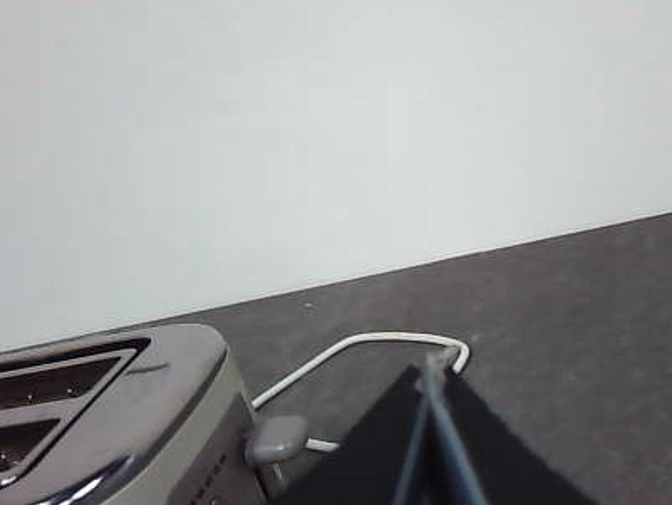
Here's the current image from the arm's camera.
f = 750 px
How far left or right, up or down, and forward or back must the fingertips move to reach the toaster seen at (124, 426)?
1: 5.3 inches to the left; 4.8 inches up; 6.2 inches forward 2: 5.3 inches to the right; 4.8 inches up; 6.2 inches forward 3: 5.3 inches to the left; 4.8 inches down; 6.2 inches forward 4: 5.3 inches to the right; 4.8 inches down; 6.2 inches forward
3
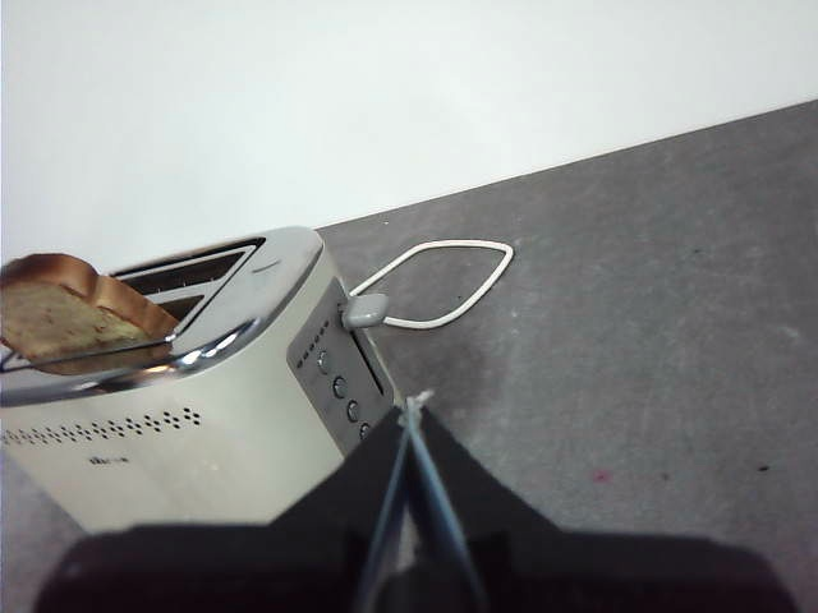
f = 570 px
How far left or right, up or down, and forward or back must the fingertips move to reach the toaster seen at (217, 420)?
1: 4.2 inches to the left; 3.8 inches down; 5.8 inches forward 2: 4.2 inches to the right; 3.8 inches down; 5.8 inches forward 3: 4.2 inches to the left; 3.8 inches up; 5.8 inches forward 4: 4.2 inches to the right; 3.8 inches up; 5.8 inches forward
1
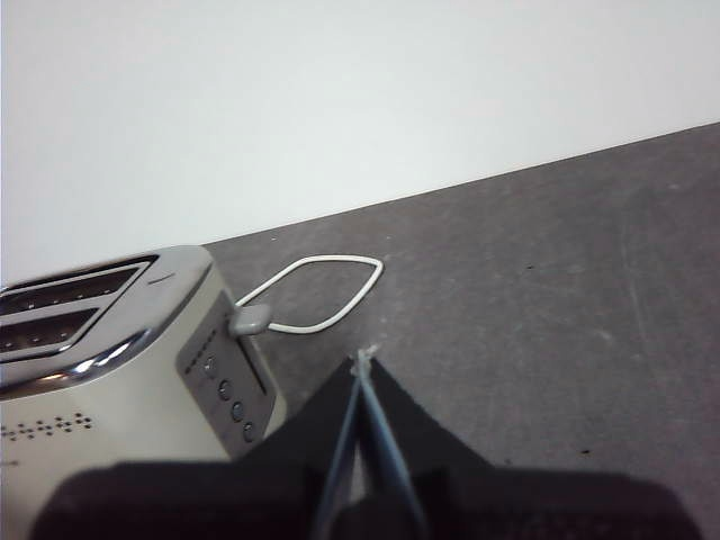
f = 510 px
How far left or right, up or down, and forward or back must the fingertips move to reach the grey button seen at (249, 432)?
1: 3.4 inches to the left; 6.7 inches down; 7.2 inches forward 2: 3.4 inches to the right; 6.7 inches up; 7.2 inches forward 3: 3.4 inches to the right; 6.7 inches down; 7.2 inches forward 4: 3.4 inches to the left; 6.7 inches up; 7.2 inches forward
1
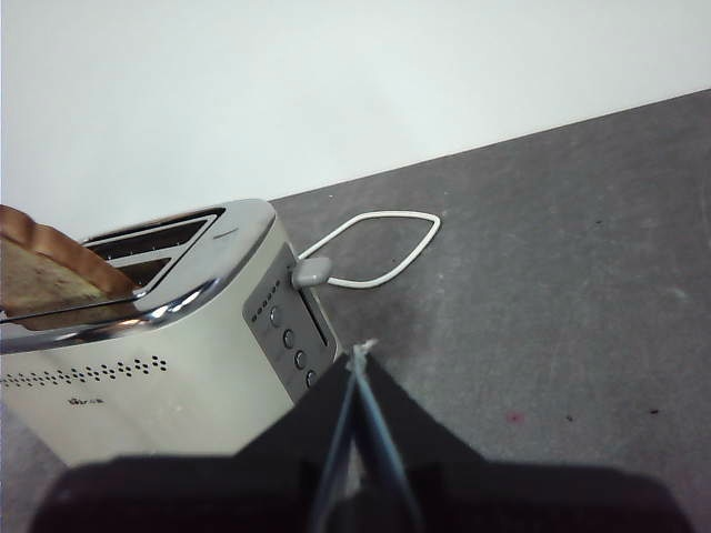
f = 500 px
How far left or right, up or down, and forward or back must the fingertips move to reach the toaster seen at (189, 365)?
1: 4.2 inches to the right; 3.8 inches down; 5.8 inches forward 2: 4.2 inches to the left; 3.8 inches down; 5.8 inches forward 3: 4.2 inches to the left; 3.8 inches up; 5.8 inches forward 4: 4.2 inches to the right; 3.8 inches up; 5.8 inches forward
2
